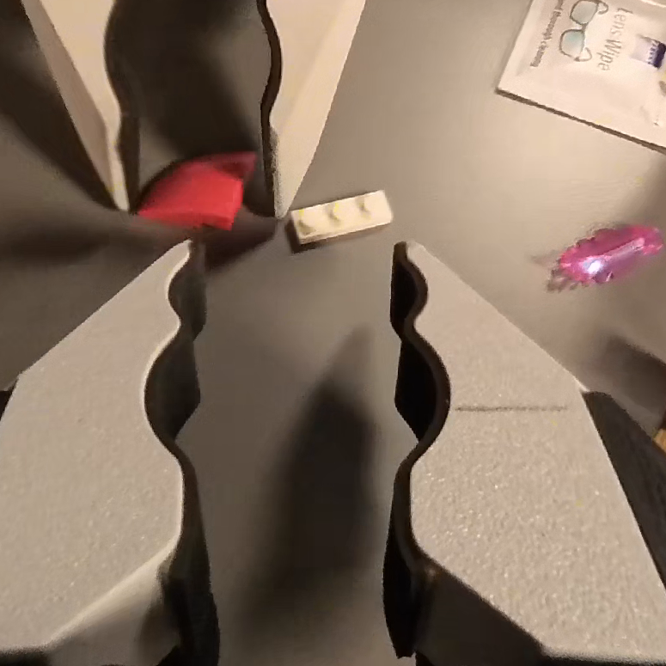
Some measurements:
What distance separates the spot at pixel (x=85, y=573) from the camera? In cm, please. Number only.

7.0

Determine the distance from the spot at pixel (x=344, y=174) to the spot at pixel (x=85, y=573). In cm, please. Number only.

13.0

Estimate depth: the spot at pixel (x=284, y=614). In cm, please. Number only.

14.2

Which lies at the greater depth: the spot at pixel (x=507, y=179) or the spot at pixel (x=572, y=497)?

spot at pixel (x=507, y=179)

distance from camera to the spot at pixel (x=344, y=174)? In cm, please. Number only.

17.9

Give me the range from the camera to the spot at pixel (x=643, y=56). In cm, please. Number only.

19.5

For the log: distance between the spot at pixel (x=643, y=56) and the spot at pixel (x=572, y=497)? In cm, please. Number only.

16.1

